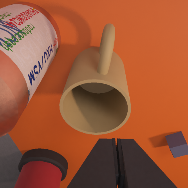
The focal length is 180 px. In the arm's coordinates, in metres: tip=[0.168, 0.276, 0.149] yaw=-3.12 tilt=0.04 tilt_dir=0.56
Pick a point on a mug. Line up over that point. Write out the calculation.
Mug: pixel (95, 98)
Going straight down, the gripper lands at: (112, 86)
Gap right in the picture ≈ -0.017 m
Gap up in the picture ≈ -0.058 m
Picture right, in the arm's axes = (cos(yaw), sin(yaw)) = (cos(-3.12), sin(-3.12)) = (-1.000, -0.022)
Picture up, in the arm's axes = (-sin(yaw), cos(yaw)) = (0.022, -1.000)
Move = gap right × picture right + gap up × picture up = -0.017 × (-1.000, -0.022) + (-0.058) × (0.022, -1.000) = (0.016, 0.058) m
Goal = tip + move = (0.168, 0.276) + (0.016, 0.058) = (0.184, 0.334) m
Distance to move = √(0.016² + 0.058²) = 0.060 m
Already lined up (within 0.02 m)? 0.060 ≥ 0.02, so no
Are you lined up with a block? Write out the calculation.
Block: pixel (178, 144)
Going straight down, the gripper lands at: (112, 86)
Gap right in the picture ≈ 0.108 m
Gap up in the picture ≈ -0.134 m
Picture right, in the arm's axes = (cos(yaw), sin(yaw)) = (cos(-3.12), sin(-3.12)) = (-1.000, -0.022)
Picture up, in the arm's axes = (-sin(yaw), cos(yaw)) = (0.022, -1.000)
Move = gap right × picture right + gap up × picture up = 0.108 × (-1.000, -0.022) + (-0.134) × (0.022, -1.000) = (-0.111, 0.132) m
Goal = tip + move = (0.168, 0.276) + (-0.111, 0.132) = (0.057, 0.408) m
Distance to move = √((-0.111)² + 0.132²) = 0.172 m
Lined up (within 0.02 m)? 0.172 ≥ 0.02, so no
